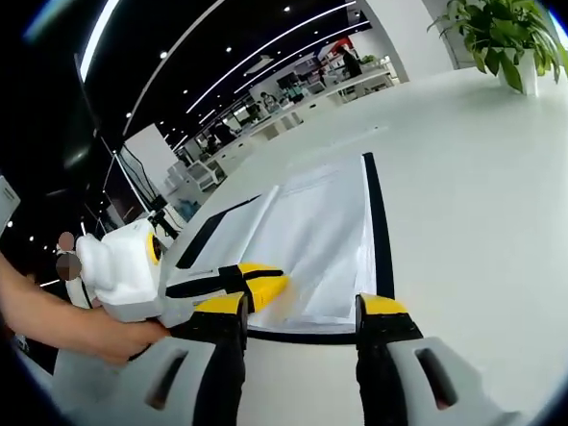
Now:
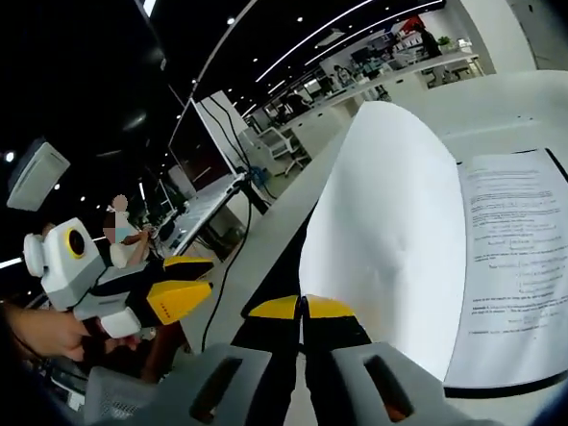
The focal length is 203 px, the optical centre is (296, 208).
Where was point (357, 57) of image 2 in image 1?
[282, 82]
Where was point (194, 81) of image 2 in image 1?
[129, 114]
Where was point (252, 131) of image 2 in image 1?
[182, 164]
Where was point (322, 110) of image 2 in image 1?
[243, 140]
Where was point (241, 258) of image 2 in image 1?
hidden
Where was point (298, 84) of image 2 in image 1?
[228, 112]
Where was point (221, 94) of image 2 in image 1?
[153, 128]
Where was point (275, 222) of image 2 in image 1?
[178, 244]
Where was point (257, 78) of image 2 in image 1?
[187, 109]
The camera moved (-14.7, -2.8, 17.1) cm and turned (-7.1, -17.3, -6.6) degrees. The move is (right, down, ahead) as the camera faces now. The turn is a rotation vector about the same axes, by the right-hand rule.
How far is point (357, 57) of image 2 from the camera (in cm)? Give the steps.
Match in image 1: (282, 82)
Lens distortion: too large to triangulate
Depth by eye: about 426.6 cm
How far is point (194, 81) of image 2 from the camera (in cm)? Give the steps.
Match in image 1: (129, 114)
Lens distortion: too large to triangulate
Depth by eye: about 296.2 cm
